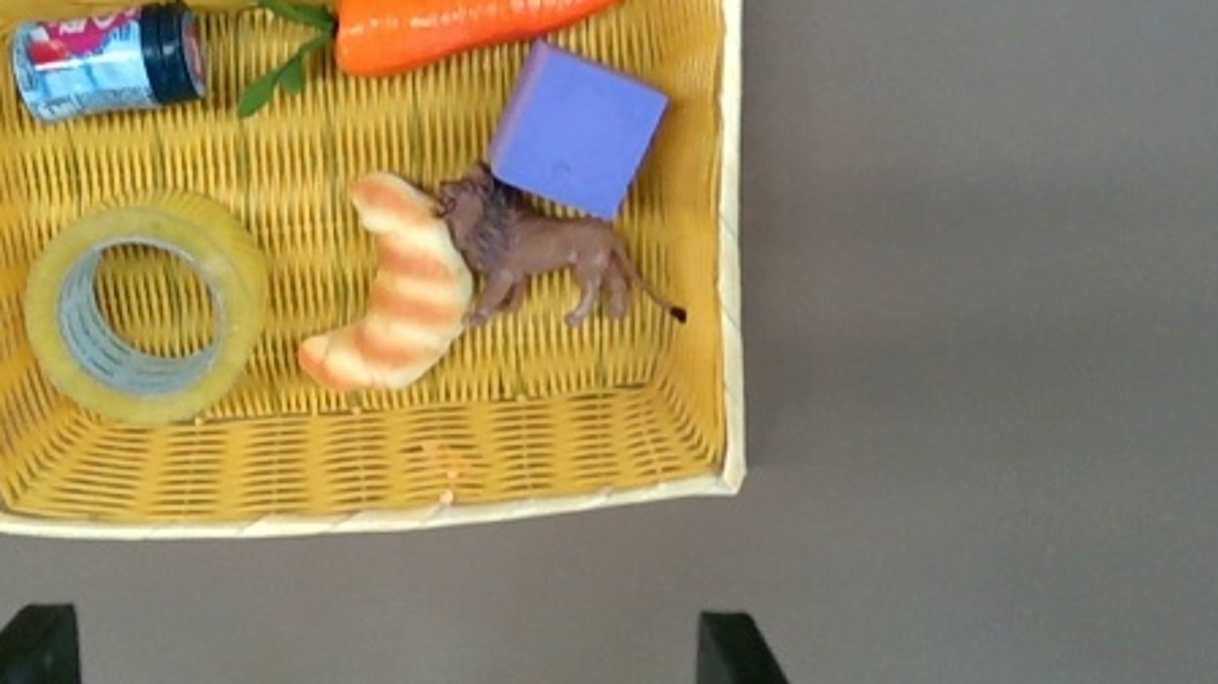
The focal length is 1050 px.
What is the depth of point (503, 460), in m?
0.539
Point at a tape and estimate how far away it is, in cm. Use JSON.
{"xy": [131, 386], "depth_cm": 52.4}
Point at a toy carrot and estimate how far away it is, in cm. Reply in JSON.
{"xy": [386, 31], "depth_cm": 48.5}
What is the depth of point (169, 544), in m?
0.593
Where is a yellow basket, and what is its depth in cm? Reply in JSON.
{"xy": [543, 413], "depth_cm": 55.8}
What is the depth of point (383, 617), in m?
0.602
